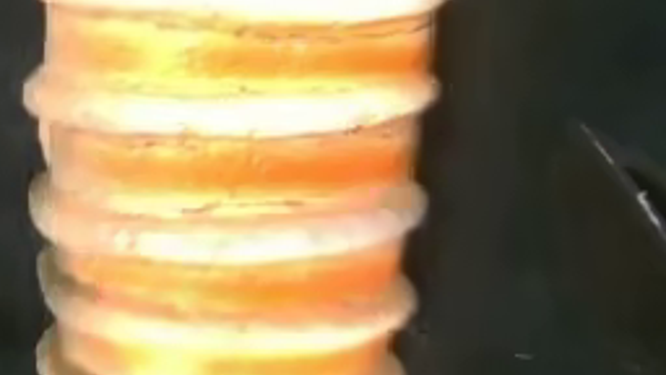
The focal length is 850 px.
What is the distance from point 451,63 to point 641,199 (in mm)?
54

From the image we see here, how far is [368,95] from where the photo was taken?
0.397ft

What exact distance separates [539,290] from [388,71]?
6.8cm

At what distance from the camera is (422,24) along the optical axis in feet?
0.425

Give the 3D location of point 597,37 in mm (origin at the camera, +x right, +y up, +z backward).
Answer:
(46, 27, -161)

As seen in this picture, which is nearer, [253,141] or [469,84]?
[253,141]

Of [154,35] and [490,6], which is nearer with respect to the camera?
[154,35]

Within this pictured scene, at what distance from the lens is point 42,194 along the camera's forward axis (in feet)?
0.401

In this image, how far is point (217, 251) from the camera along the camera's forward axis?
0.114 meters

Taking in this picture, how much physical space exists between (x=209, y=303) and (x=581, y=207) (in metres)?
0.053

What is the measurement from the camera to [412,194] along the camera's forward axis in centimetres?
13.8

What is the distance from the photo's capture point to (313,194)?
0.120 metres

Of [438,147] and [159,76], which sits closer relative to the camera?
[159,76]

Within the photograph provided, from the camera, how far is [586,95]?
164mm

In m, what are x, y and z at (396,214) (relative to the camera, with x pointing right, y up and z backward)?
(0.009, -0.004, -0.132)

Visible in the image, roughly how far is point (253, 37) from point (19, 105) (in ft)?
0.182

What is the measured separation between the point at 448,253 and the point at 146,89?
0.256 ft

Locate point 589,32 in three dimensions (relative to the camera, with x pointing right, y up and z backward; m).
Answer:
(0.045, 0.028, -0.161)

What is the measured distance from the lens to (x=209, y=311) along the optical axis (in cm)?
11.9

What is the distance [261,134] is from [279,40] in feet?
0.041

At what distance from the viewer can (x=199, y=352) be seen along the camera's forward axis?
12.0 cm
